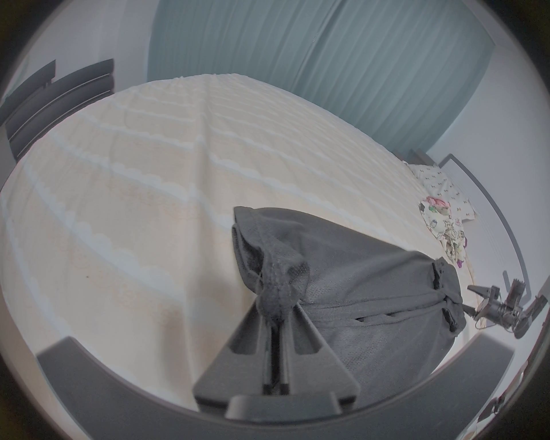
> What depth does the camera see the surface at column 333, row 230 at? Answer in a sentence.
Its depth is about 15.8 cm.
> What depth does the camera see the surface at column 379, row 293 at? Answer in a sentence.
Its depth is about 13.8 cm.
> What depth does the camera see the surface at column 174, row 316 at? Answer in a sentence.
Its depth is about 7.3 cm.
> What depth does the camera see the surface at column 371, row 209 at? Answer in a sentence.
Its depth is about 24.5 cm.
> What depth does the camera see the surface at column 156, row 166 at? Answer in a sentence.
Its depth is about 13.1 cm.
